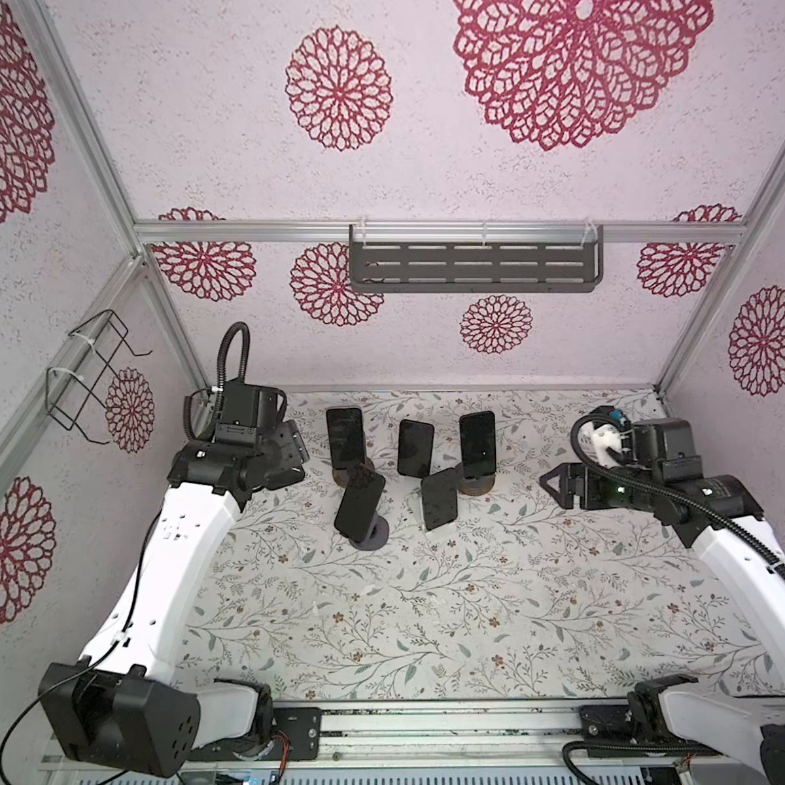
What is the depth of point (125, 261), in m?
0.948
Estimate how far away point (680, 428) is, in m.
0.577
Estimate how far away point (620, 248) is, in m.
1.000
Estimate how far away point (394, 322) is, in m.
1.137
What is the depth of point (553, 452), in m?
1.119
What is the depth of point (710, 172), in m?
0.886
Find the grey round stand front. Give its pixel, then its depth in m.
(378, 532), 0.984 m
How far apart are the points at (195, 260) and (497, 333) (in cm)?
68.4
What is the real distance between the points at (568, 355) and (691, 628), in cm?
65.9
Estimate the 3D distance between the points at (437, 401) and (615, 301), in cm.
46.7
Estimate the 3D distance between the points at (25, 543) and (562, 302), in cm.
108.8
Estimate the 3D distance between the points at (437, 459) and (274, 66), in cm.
76.4
